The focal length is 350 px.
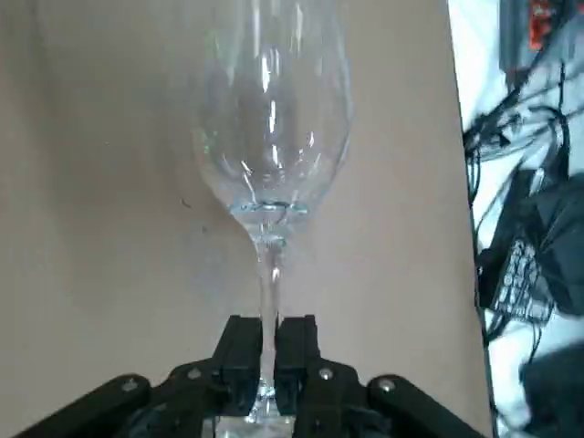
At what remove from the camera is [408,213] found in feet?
1.41

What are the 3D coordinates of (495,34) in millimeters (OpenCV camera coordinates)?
(239, -224, 416)

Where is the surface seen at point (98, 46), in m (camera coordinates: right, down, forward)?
(-0.212, -0.190, 0.377)

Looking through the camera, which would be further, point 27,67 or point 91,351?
point 91,351

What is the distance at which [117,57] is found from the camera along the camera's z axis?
0.38 m

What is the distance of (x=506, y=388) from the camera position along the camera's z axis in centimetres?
46.9

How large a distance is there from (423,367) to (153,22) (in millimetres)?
522

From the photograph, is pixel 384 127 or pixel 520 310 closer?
pixel 384 127

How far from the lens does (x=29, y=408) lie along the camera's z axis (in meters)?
0.41

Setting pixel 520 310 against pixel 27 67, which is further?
pixel 520 310

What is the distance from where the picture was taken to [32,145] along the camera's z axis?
382 millimetres

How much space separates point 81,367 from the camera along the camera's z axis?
0.41 meters

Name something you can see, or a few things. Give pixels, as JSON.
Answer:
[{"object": "clear glass goblet", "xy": [271, 137]}]

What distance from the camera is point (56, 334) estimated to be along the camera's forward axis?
1.333 ft

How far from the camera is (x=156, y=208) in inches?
15.82

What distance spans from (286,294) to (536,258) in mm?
323

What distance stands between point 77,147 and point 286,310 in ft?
0.99

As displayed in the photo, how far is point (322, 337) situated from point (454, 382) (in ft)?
0.63
